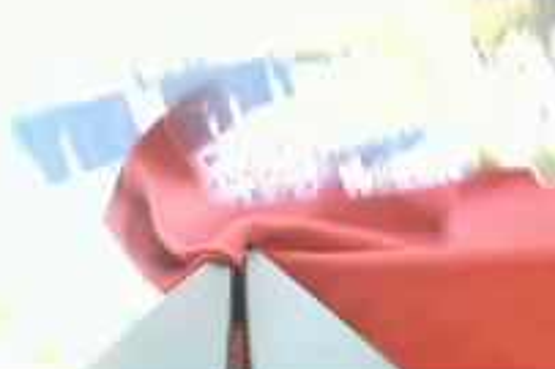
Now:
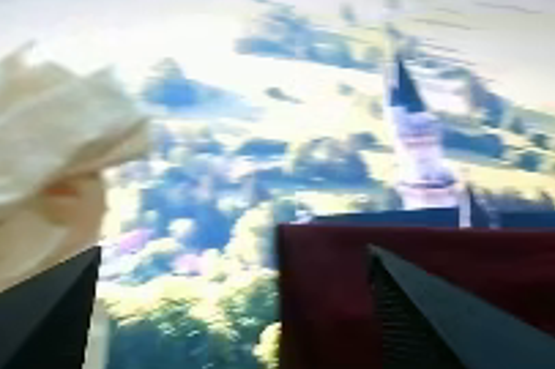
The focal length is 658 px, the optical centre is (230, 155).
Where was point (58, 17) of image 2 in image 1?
out of view
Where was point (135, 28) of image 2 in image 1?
out of view
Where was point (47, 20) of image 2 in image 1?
out of view
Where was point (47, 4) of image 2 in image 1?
out of view
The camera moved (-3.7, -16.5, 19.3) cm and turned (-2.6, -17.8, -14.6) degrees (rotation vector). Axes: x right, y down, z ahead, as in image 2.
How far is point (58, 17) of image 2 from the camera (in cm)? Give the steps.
In image 1: out of view, so can't triangulate
Estimated depth ≈ 51.8 cm
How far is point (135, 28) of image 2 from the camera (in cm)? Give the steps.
In image 1: out of view, so can't triangulate
Estimated depth ≈ 51.0 cm
